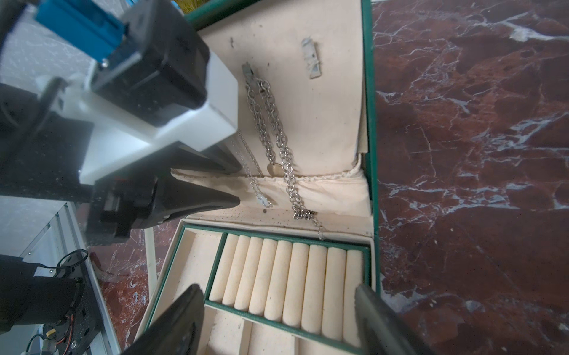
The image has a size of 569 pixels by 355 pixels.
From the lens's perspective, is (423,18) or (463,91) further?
(423,18)

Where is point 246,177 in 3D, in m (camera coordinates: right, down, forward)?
(-0.032, -0.001, 0.202)

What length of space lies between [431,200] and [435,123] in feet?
0.314

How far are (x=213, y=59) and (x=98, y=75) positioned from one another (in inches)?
1.60

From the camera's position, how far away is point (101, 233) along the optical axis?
4.22 inches

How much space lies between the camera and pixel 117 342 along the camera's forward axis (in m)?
0.286

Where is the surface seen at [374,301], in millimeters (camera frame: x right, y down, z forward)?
(39, 46, 80)

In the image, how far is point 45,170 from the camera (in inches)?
4.13

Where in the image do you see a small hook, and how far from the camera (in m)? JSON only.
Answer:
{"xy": [248, 69], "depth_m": 0.139}

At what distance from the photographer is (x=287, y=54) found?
0.123 metres

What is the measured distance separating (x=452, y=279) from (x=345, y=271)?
0.329 feet

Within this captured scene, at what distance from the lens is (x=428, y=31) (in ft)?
1.022

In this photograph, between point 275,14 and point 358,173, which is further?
point 358,173

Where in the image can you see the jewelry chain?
[277, 123]

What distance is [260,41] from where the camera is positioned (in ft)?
0.407

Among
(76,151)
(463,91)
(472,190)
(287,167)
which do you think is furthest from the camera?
(463,91)

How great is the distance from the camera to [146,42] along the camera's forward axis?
60mm

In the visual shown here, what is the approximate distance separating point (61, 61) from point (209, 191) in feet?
1.977

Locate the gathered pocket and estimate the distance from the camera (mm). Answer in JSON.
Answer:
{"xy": [332, 187], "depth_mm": 166}

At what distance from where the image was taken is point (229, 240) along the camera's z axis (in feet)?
0.721
